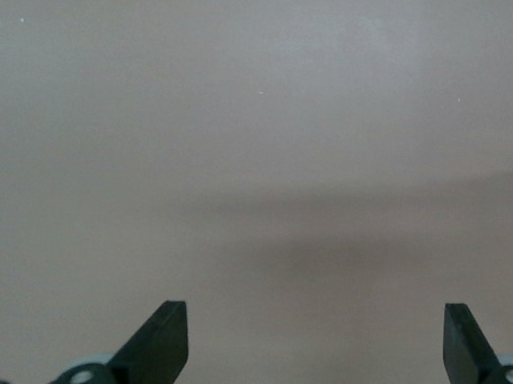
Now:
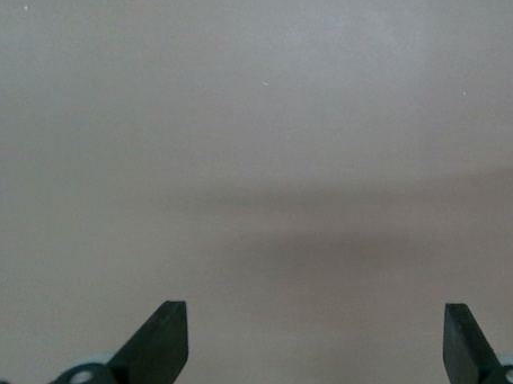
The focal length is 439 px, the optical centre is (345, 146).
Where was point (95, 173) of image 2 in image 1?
[91, 183]
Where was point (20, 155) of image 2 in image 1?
[17, 166]
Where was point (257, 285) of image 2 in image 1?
[254, 293]
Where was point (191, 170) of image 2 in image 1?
[187, 179]
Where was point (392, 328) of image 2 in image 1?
[391, 335]
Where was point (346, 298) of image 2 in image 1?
[344, 306]
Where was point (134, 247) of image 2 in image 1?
[131, 256]
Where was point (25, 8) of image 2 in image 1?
[21, 20]
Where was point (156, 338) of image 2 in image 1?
on the gripper
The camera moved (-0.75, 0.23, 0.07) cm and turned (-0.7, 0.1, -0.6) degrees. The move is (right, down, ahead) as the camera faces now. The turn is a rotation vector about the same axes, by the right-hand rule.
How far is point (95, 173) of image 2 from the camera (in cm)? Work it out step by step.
Match in image 1: (91, 183)
Lens distortion: small
Without the rotation = (91, 183) rotated by (0.7, -0.1, 0.6) degrees = (90, 175)
Parallax in x = 90 - 95 = -5 px, too small to triangulate
Depth: about 62.0 cm
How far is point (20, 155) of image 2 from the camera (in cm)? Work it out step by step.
Match in image 1: (17, 166)
Lens distortion: small
Without the rotation = (17, 166) rotated by (0.7, -0.1, 0.6) degrees = (16, 157)
Parallax in x = 16 - 20 = -4 px, too small to triangulate
Depth: about 61.5 cm
